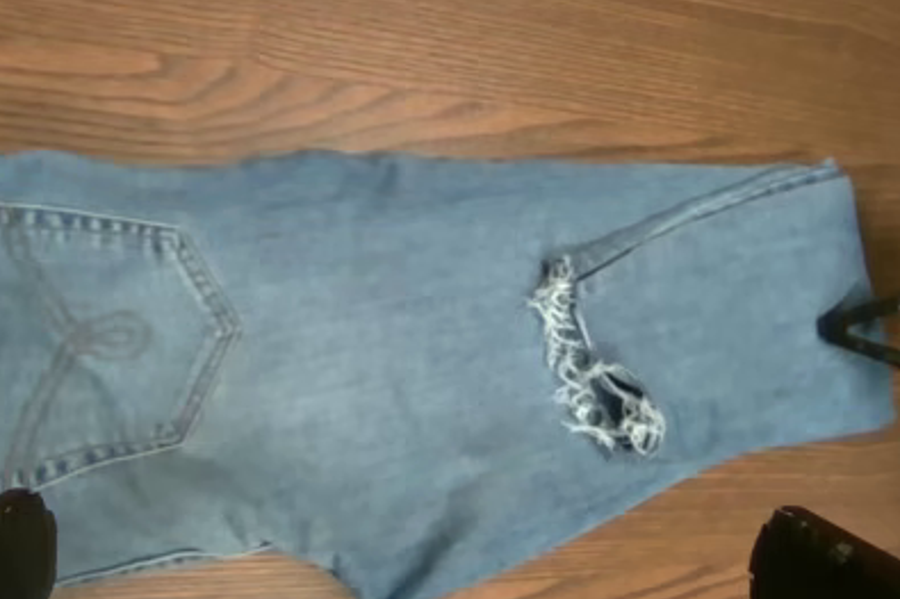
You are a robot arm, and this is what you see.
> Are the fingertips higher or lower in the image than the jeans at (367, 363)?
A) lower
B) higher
A)
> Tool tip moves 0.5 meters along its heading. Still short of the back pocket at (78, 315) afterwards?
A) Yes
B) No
B)
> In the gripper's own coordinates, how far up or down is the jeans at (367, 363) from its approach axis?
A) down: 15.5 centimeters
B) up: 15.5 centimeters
A)
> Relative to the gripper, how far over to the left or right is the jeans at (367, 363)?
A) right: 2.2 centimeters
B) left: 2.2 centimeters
B)
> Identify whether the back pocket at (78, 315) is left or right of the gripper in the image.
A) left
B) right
A)
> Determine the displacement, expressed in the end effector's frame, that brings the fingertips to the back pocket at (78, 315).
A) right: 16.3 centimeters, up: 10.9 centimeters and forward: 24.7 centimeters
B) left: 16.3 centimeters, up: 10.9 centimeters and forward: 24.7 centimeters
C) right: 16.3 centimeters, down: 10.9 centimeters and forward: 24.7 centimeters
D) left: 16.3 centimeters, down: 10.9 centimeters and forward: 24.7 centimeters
D)
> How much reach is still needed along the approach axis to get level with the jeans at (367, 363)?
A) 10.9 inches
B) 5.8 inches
A)
